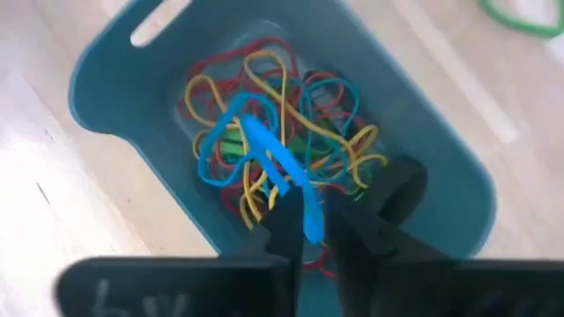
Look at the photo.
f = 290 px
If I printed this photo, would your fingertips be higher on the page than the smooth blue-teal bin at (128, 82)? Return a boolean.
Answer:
False.
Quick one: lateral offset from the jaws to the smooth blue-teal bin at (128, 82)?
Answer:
To line the gripper up with the smooth blue-teal bin, it needs to move 105 millimetres left.
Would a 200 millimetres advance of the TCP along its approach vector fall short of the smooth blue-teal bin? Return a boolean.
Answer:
False
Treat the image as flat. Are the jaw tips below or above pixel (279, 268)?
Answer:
In the image, the jaw tips are above pixel (279, 268).
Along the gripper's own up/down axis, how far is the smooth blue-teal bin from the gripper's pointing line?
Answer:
For the arm to point straight at the smooth blue-teal bin, its up/down shift in the gripper's own frame is 38 millimetres up.
